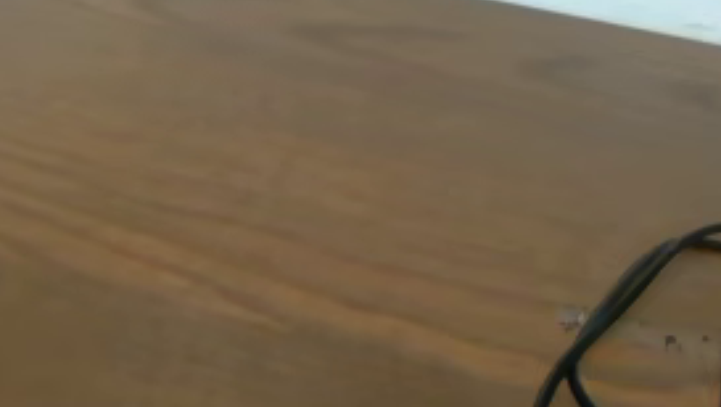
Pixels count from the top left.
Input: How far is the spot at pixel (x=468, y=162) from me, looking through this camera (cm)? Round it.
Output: 42 centimeters
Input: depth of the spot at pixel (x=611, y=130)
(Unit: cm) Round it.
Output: 47 centimeters
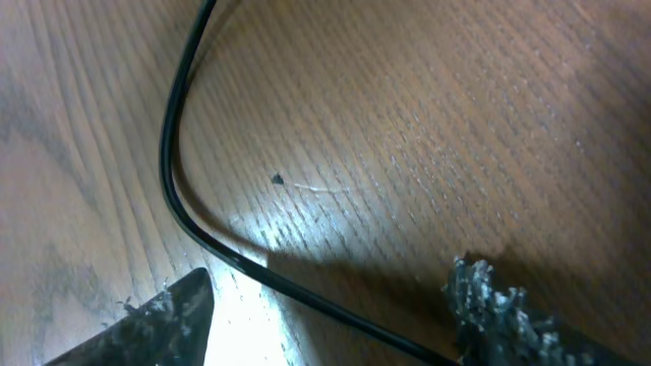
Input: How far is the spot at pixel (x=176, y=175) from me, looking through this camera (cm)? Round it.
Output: 13 centimeters
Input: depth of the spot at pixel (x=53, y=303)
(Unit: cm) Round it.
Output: 14 centimeters
